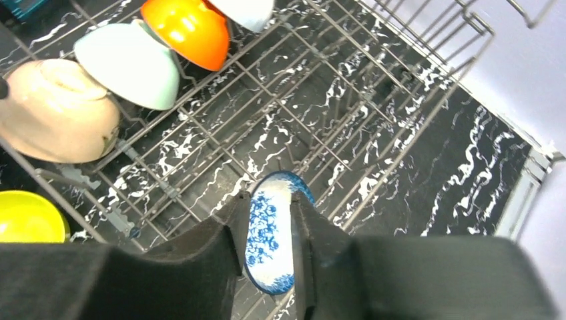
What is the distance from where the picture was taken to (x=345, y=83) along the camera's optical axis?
504mm

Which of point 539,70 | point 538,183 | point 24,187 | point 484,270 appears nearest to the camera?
point 484,270

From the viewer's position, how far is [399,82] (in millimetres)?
525

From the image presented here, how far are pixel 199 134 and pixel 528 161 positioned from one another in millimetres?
614

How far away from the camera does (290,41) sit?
1.638ft

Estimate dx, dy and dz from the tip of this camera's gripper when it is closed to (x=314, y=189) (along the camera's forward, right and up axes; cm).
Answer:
(30.2, 5.5, -2.3)

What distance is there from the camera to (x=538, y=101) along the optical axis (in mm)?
519

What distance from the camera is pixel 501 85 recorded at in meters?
0.537

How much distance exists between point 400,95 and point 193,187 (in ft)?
1.282

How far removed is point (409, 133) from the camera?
1.676 ft

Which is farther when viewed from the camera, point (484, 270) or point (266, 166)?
point (266, 166)

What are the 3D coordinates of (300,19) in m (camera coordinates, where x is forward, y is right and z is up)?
(0.511, 0.029, 0.256)

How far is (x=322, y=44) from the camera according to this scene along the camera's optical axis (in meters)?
0.513

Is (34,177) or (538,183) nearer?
(34,177)

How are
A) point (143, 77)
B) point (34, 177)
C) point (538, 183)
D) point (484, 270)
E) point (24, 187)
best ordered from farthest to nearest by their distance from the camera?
point (538, 183), point (24, 187), point (143, 77), point (34, 177), point (484, 270)

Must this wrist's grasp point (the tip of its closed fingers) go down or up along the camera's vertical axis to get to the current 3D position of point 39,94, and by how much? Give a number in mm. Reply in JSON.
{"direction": "up", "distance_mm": 81}

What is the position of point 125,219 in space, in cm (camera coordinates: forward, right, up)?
(31.5, -17.3, -6.1)

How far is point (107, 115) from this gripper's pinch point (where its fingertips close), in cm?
24.7

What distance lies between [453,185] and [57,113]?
22.46 inches

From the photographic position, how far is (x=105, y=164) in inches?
14.32

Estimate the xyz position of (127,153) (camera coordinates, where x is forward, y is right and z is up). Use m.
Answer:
(0.369, -0.201, 0.013)

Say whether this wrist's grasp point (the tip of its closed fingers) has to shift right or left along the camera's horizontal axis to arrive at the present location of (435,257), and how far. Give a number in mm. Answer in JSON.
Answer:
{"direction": "right", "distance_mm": 26}

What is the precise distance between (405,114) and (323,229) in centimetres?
48.1

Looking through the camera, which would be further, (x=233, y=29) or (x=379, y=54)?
(x=379, y=54)

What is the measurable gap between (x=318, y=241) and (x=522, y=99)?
64.2 cm

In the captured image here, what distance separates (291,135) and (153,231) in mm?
245

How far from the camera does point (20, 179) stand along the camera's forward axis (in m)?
0.371
